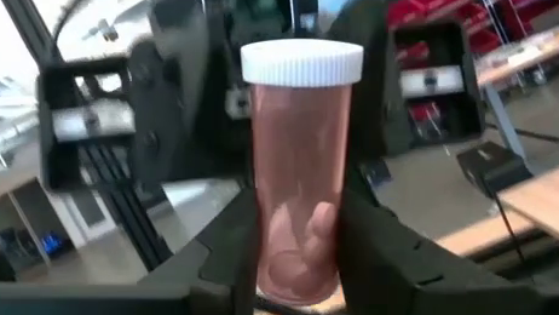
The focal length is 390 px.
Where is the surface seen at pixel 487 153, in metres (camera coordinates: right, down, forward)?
(1.493, -0.035, 2.919)

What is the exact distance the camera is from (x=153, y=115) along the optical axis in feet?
0.479

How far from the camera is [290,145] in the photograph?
0.277 feet

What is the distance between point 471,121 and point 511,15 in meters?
4.713

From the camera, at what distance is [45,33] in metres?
0.590

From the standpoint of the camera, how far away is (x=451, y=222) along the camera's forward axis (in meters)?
2.623

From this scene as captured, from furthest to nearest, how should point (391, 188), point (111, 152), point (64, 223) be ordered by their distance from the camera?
point (64, 223)
point (391, 188)
point (111, 152)

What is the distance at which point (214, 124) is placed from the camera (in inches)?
5.01

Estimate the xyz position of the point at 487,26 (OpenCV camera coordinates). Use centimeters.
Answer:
(213.7, -136.2, 409.9)

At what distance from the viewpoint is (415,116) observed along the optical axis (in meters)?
0.184

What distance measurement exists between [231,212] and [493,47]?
4692 millimetres

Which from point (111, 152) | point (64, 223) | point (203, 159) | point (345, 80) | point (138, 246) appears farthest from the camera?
point (64, 223)

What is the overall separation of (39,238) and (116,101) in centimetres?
531.7

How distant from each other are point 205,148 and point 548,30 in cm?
316.1

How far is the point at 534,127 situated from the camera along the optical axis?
10.944 feet

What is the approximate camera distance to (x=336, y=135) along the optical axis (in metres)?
0.086

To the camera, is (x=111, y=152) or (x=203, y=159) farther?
(x=111, y=152)

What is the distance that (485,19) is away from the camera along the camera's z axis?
13.468 ft

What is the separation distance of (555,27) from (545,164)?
0.894 metres

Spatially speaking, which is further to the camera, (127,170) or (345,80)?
(127,170)

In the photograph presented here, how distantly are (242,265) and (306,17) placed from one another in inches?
5.87

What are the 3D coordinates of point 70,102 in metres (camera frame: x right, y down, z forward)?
(-0.090, -0.024, 0.161)

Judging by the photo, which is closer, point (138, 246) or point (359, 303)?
point (359, 303)
